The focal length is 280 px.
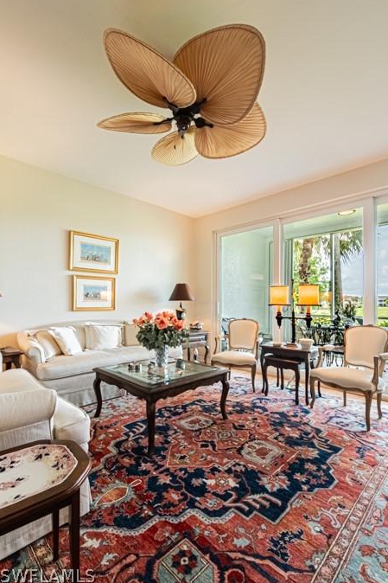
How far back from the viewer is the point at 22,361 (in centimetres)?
334

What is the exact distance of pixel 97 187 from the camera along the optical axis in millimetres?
4373

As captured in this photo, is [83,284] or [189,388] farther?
[83,284]

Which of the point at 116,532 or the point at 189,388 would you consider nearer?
the point at 116,532

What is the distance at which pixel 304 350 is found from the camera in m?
3.37

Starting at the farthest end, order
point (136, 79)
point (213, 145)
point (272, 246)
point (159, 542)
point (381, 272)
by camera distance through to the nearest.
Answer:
point (272, 246) > point (381, 272) > point (213, 145) > point (136, 79) > point (159, 542)

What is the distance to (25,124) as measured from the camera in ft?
9.25

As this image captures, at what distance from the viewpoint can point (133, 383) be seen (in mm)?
2397

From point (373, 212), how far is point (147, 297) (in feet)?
12.1

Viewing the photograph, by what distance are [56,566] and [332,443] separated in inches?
82.6

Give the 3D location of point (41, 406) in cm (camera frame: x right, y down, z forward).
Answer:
(-77, 57, 138)

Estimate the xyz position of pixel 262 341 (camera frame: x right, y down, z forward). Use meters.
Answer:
(1.16, 0.84, 4.70)

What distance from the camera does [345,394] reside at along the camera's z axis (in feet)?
10.5

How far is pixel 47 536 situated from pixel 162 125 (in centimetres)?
263

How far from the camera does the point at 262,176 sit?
3.91 metres

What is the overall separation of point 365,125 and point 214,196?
2354 millimetres

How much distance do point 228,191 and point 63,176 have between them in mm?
2489

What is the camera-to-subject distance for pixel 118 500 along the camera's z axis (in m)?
1.63

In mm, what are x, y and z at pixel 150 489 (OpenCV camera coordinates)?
(-273, 1242, 1736)

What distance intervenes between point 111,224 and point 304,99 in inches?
126

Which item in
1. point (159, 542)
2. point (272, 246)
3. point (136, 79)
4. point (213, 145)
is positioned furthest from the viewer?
point (272, 246)

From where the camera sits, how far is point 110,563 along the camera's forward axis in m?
1.24
